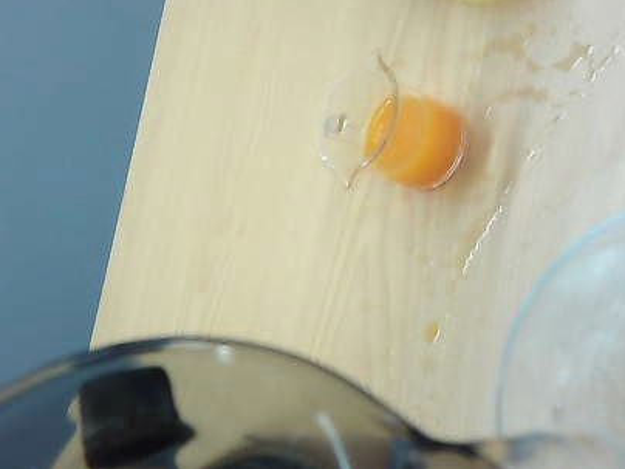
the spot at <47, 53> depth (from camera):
65.1 cm
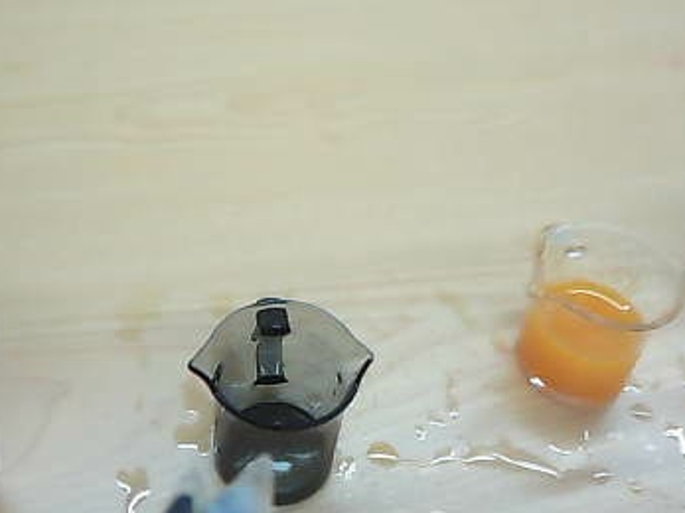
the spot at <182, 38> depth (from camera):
57.8 cm
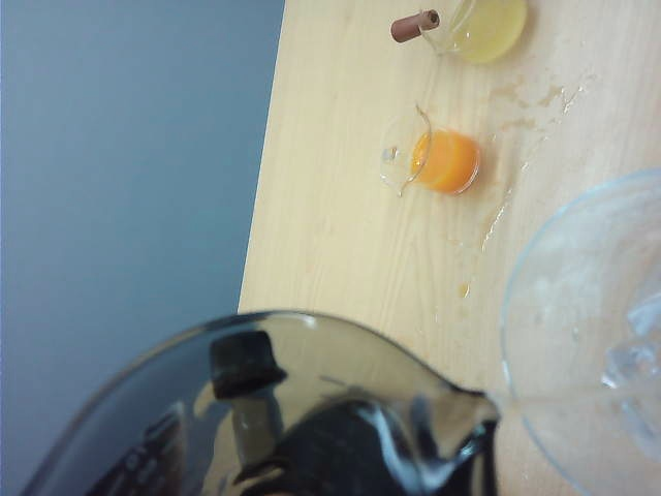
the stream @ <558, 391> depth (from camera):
29.9 cm
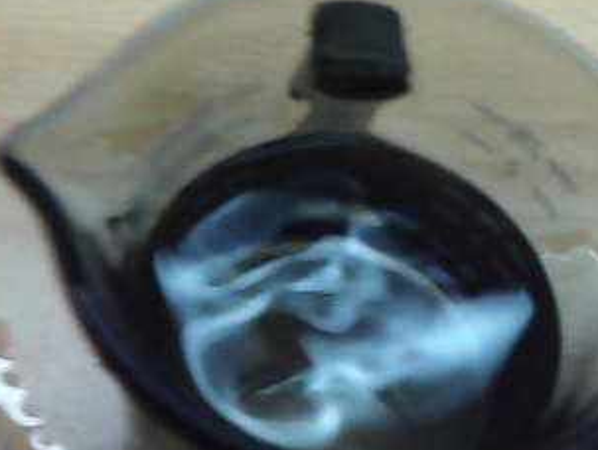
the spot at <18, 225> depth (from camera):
14.6 cm
